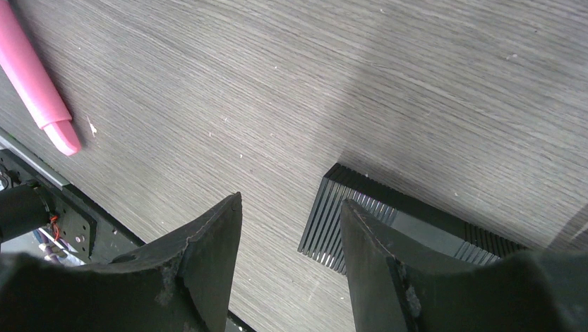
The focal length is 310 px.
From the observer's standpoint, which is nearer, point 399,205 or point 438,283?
point 438,283

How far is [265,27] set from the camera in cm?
21.1

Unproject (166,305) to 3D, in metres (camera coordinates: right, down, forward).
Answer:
(-0.027, 0.030, 0.064)

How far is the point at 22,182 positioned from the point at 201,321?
18.92 inches

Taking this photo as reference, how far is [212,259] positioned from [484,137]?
161 mm

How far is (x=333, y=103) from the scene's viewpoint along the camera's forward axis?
8.11 inches

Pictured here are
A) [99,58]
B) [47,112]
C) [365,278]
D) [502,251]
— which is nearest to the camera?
[365,278]

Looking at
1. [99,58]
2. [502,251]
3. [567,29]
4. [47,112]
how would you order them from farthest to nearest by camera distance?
[47,112]
[99,58]
[502,251]
[567,29]

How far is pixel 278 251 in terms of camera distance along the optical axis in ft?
0.877

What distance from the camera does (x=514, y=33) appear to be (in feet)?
0.504

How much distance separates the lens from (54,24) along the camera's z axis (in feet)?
1.016

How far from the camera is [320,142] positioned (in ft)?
0.717

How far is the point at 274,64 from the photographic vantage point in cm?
21.6

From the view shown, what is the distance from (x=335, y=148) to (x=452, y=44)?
3.65 inches

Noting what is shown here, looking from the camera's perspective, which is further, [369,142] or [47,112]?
[47,112]

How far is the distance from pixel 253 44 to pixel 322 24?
5.4cm

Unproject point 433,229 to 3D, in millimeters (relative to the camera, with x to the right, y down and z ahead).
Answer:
(81, 37, 175)

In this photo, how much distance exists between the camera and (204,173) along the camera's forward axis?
278 millimetres

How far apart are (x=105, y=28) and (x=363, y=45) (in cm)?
24.1

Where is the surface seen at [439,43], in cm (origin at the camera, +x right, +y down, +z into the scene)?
(8.1, -6.8, 16.9)

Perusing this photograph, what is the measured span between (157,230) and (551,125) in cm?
35.1

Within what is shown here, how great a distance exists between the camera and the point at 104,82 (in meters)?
0.302

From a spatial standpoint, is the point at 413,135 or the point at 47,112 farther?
the point at 47,112
